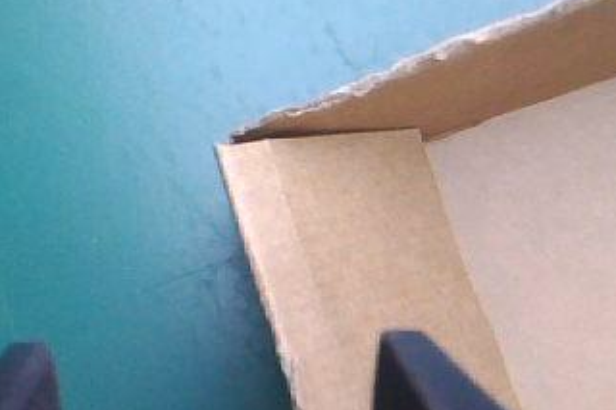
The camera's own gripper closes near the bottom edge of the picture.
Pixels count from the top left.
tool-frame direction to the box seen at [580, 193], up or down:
Down.
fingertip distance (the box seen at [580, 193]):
235mm.
